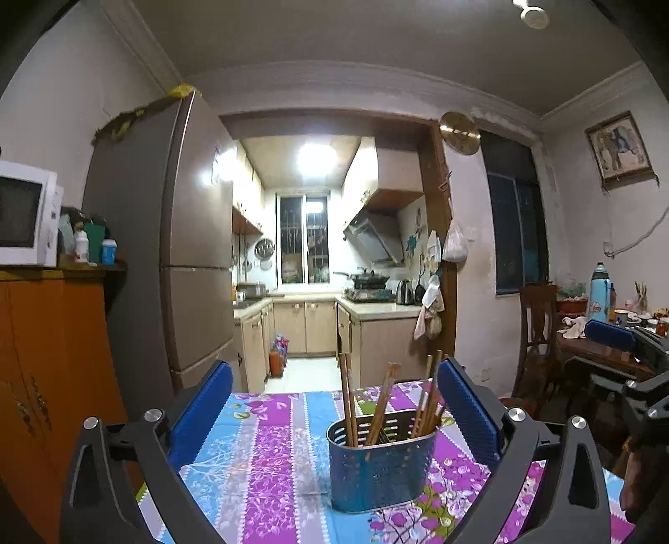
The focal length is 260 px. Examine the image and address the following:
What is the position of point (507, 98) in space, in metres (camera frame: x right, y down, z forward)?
(1.497, -1.599, 1.390)

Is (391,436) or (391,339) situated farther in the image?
(391,339)

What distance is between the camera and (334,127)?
153.7cm

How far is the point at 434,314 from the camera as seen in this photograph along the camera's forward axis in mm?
1543

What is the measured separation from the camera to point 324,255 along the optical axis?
12.294 feet

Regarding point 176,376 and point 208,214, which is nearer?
point 176,376

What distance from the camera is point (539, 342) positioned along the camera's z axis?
1489 millimetres

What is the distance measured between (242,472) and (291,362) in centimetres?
277.0

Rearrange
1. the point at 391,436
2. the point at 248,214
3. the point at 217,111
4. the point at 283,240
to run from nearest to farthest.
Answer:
the point at 391,436 → the point at 217,111 → the point at 248,214 → the point at 283,240

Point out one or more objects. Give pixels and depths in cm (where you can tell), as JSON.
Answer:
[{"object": "wooden chair", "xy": [540, 331], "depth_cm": 150.4}, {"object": "brown fridge", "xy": [184, 251], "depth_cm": 78.3}, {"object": "cluttered side table", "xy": [574, 344]}, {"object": "white microwave", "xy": [25, 214]}, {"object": "floral tablecloth", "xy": [268, 460], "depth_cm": 38.1}, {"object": "blue perforated metal utensil holder", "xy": [381, 465], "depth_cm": 25.6}]

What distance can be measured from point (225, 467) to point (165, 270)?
61.7 centimetres

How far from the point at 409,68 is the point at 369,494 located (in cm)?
217.6

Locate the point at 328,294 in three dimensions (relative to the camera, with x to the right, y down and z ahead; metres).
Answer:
(-0.068, 0.124, 3.239)

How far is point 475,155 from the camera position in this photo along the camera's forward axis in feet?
4.89

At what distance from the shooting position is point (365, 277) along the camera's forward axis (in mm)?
2398

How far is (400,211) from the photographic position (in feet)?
7.58

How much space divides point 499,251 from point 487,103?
4.148 feet

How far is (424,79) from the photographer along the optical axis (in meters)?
1.38
